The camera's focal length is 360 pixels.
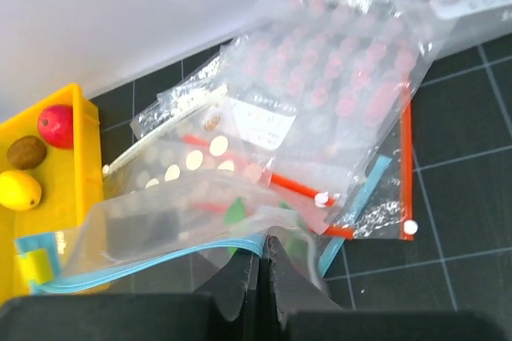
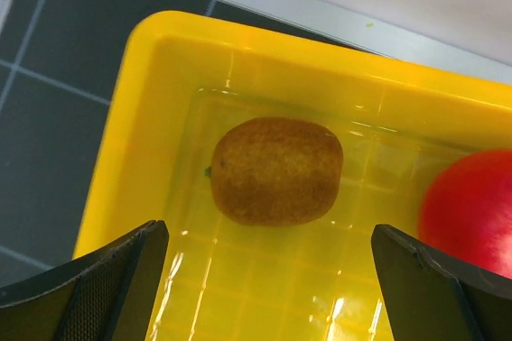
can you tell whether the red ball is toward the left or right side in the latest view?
right
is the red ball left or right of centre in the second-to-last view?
left
